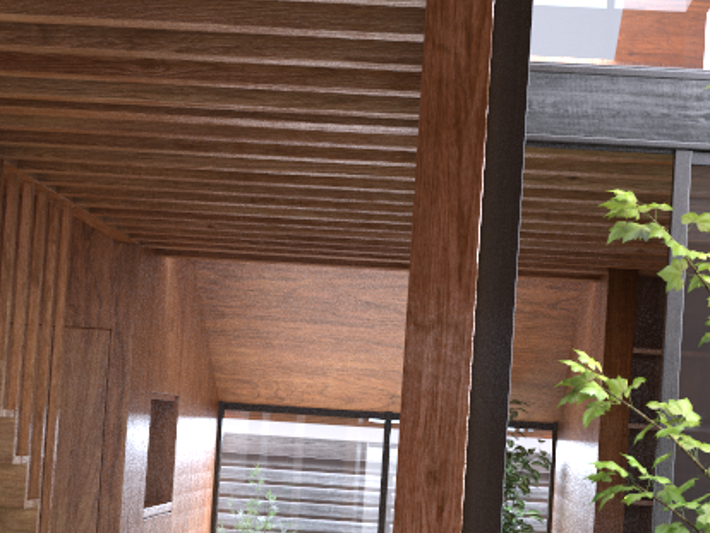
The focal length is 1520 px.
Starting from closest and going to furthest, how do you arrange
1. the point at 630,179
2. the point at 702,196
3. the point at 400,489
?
1. the point at 400,489
2. the point at 702,196
3. the point at 630,179

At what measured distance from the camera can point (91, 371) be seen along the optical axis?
7.74m

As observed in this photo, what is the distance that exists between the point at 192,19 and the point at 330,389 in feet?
23.6

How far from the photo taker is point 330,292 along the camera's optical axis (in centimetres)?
954

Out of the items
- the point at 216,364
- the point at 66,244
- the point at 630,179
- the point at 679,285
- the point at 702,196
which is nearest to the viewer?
the point at 679,285

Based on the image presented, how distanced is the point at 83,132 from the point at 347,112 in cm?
101

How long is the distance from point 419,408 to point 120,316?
5.69m

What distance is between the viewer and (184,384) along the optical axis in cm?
927

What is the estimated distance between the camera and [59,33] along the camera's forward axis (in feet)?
12.2

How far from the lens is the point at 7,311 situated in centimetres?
568

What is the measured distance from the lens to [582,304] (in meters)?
9.13

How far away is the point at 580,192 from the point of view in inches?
216

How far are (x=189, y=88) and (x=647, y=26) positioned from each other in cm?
132

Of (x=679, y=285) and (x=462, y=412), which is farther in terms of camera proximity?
(x=679, y=285)

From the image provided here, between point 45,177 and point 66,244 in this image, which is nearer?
point 45,177

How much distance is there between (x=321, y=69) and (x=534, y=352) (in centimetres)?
615

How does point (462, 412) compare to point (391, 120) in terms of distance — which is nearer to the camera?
point (462, 412)

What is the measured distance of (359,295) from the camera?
9545 millimetres

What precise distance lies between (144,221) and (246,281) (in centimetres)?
258

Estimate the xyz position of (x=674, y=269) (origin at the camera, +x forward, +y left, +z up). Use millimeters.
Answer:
(3406, -716, -9)

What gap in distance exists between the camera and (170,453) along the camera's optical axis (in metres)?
9.09

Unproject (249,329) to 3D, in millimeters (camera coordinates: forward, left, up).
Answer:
(9959, 690, -418)

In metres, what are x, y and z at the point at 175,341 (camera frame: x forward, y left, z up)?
(8.92, 1.05, -0.44)
